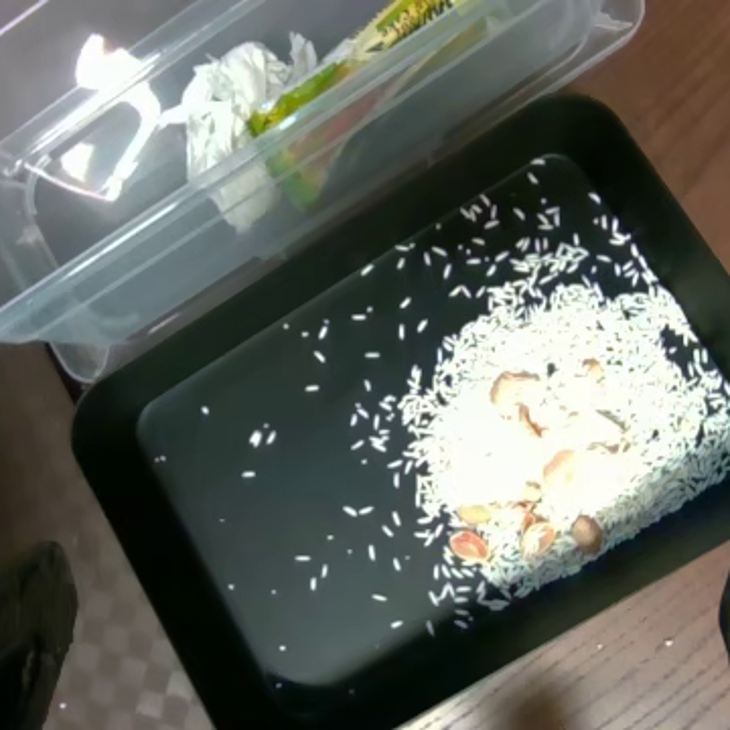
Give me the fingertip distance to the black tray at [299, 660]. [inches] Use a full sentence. The separation between the fingertips and the black tray at [299, 660] measures 9.2 in.
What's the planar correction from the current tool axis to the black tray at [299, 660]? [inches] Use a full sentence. Aligning the claw with the black tray at [299, 660] in the tool frame takes 1.7 in to the left and 7.0 in down.
